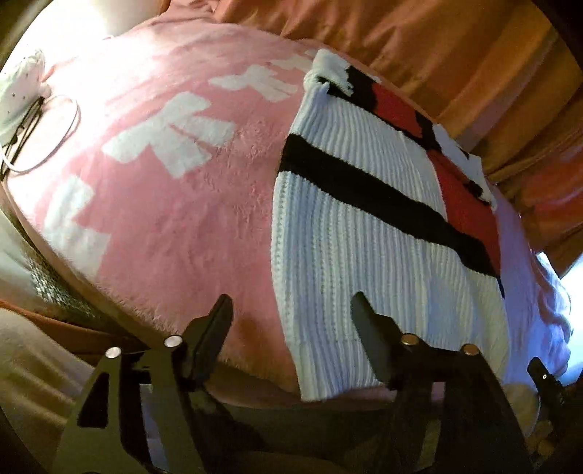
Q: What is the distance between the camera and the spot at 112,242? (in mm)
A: 108 mm.
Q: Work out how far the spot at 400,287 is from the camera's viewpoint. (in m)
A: 0.164 m.
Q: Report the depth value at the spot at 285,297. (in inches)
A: 5.1 in.
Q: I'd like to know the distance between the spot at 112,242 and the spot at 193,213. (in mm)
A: 60 mm.
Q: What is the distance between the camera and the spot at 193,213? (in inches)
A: 5.5 in.
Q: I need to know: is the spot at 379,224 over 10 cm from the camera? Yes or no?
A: Yes.
